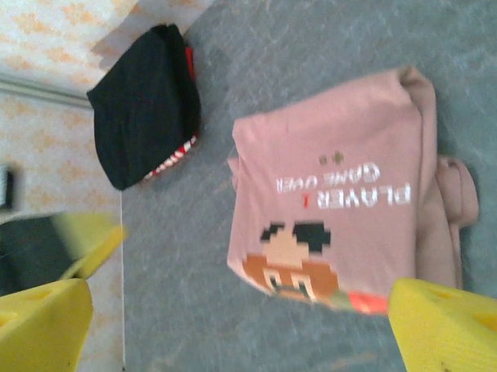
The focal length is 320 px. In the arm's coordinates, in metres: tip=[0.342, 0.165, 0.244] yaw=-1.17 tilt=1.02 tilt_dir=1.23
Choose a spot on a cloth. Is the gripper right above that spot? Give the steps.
Cloth: pixel (350, 206)
Going straight down, the gripper lands at: (471, 251)
Offset right in the image ≈ -0.071 m
Offset up in the image ≈ 0.035 m
Image right, in the arm's axes = (cos(yaw), sin(yaw)) = (cos(-1.17), sin(-1.17)) = (0.390, -0.921)
Image up, in the arm's axes = (-sin(yaw), cos(yaw)) = (0.921, 0.390)
Move = offset right × image right + offset up × image up = -0.071 × (0.390, -0.921) + 0.035 × (0.921, 0.390) = (0.005, 0.079) m
Goal = tip + move = (0.342, 0.165) + (0.005, 0.079) = (0.347, 0.244) m
Distance to move = √(0.005² + 0.079²) = 0.079 m
Lined up (within 0.02 m)? 0.079 ≥ 0.02, so no
